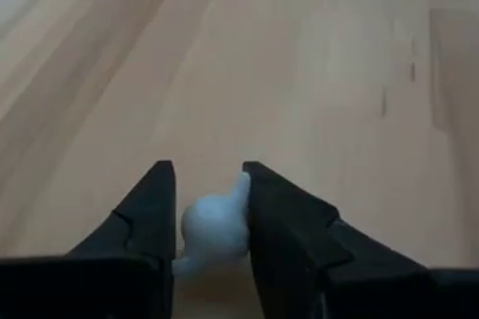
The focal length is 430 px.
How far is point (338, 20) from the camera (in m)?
0.17
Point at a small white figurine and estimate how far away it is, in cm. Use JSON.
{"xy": [215, 225], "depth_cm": 9.3}
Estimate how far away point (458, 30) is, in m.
0.17
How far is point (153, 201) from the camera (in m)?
0.08
